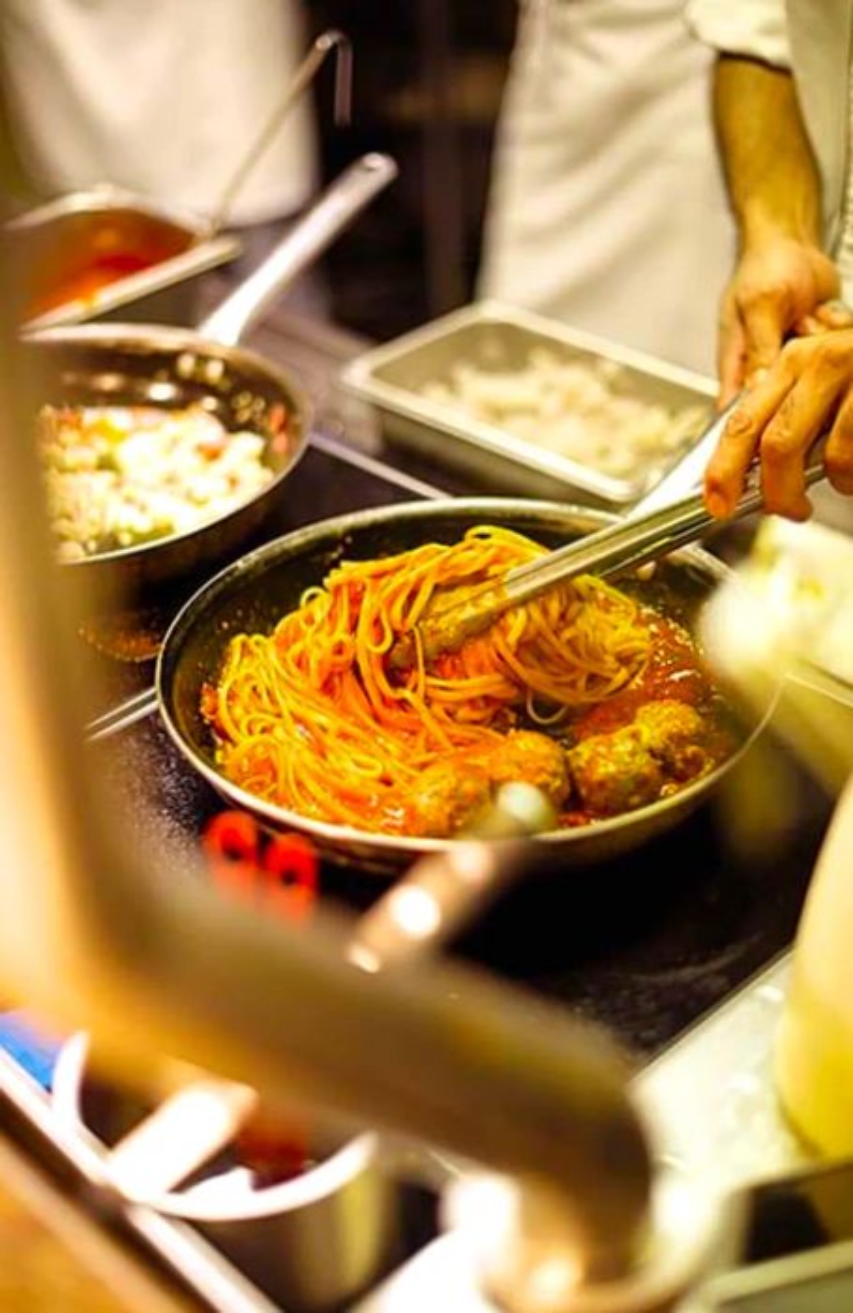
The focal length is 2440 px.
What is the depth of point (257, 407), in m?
1.461
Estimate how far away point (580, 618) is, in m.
1.192
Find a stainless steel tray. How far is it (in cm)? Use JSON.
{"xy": [510, 353], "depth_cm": 171.4}
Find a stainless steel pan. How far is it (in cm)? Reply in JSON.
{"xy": [381, 537], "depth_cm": 126.9}
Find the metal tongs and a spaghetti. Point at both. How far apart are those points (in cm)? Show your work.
Metal tongs: at (591, 552), depth: about 115.1 cm
Spaghetti: at (417, 715), depth: about 116.3 cm
Offset across the image: about 11.3 cm
Depth offset = 116.3 - 115.1 = 1.2 cm
Straight-line distance = sqrt(offset across the image^2 + depth offset^2) = sqrt(11.3^2 + 1.2^2) = 11.4 cm
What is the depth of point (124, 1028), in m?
0.676
